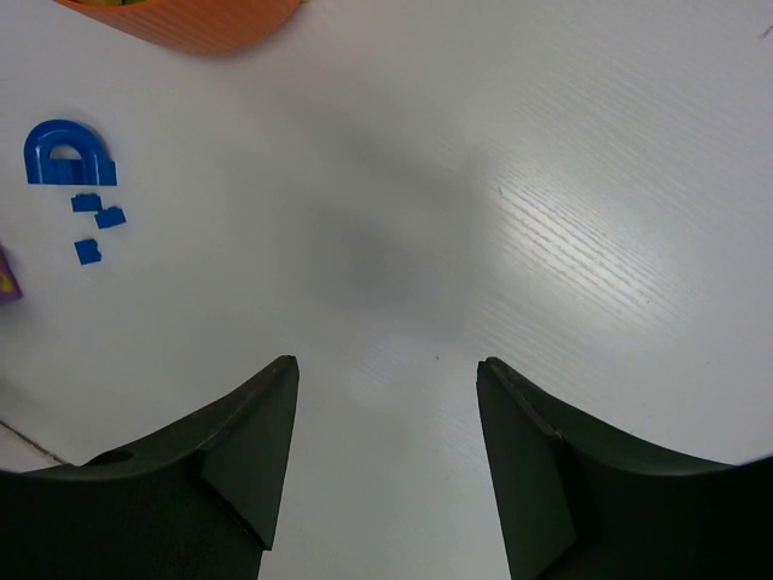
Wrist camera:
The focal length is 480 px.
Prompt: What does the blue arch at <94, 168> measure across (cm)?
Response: 4.8 cm

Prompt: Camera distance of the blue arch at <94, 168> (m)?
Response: 0.297 m

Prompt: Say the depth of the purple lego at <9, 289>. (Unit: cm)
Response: 32.6 cm

